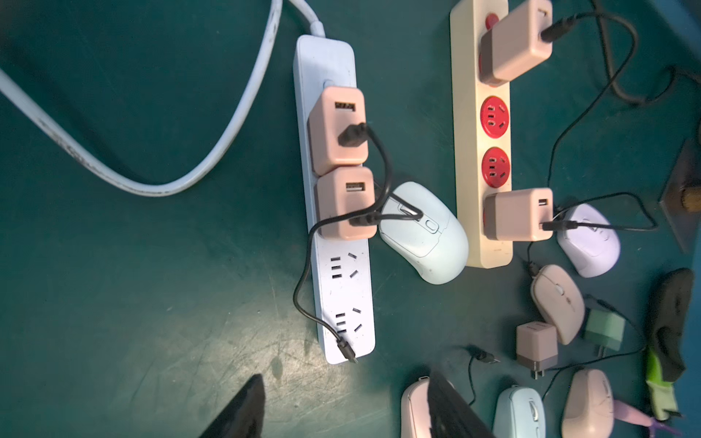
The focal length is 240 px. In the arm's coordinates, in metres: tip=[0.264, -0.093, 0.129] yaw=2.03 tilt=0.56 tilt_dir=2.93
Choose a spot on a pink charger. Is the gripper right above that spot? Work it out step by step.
Pink charger: pixel (347, 205)
Going straight down, the gripper lands at: (294, 298)
Gap right in the image ≈ 0.018 m
Gap up in the image ≈ 0.066 m
Image right, in the arm's axes = (cos(yaw), sin(yaw)) = (cos(2.03), sin(2.03)) = (-0.443, 0.896)
Image up, in the arm's axes = (-sin(yaw), cos(yaw)) = (-0.896, -0.443)
Move = gap right × image right + gap up × image up = 0.018 × (-0.443, 0.896) + 0.066 × (-0.896, -0.443) = (-0.067, -0.013) m
New position = tip + move = (0.264, -0.093) + (-0.067, -0.013) = (0.197, -0.106) m
Length of the move = √((-0.067)² + (-0.013)²) = 0.068 m
Lined up (within 0.02 m)? 0.068 ≥ 0.02, so no
